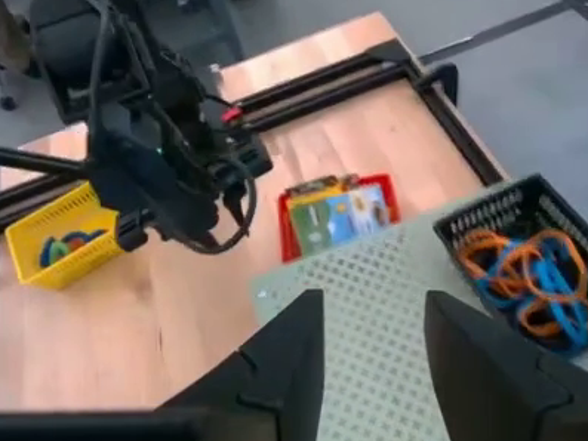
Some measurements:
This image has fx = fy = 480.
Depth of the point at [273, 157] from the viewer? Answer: 76 centimeters
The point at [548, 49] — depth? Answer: 198 centimeters
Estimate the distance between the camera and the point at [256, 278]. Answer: 49 centimeters
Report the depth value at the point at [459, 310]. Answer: 9 centimeters
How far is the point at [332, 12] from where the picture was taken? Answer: 245 centimeters
